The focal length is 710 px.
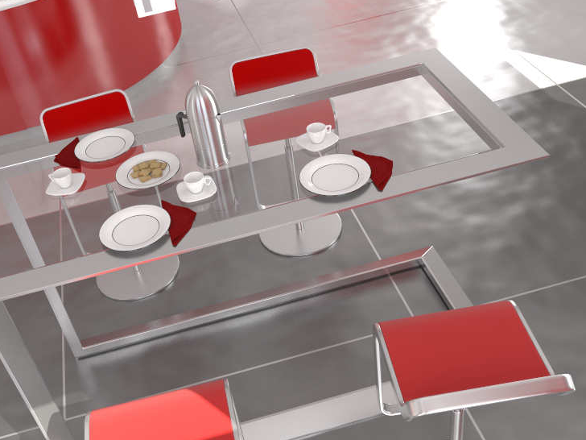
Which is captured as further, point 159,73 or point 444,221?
point 159,73

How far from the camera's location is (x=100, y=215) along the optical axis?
7.09ft

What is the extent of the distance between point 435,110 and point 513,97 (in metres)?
2.12

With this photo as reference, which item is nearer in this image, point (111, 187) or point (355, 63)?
point (111, 187)

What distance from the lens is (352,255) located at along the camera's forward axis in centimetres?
339

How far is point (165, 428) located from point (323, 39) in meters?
3.94

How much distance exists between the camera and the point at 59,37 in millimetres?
4355

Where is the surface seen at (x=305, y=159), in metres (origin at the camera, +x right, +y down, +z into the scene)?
(0.04, -0.19, 2.27)

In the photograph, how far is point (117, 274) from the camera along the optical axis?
11.3 feet

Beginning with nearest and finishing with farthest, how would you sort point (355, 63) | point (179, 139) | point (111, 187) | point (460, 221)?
point (111, 187) < point (179, 139) < point (460, 221) < point (355, 63)

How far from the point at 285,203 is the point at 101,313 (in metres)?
1.53

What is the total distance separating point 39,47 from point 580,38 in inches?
136

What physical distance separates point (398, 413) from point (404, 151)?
0.84 meters

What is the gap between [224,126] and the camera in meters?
2.49

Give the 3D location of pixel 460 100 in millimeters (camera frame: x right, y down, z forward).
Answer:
(555, -398, 2433)

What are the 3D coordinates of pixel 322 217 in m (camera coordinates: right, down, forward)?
(0.15, -0.01, 3.62)

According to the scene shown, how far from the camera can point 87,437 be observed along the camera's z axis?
183cm

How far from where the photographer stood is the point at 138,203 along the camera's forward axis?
2.19 metres

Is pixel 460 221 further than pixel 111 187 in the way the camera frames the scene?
Yes

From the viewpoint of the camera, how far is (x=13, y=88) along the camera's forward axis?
439cm

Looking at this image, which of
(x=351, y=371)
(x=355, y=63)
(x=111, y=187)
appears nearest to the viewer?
(x=111, y=187)

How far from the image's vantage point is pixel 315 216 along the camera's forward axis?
204 cm

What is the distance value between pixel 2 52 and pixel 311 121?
8.71ft
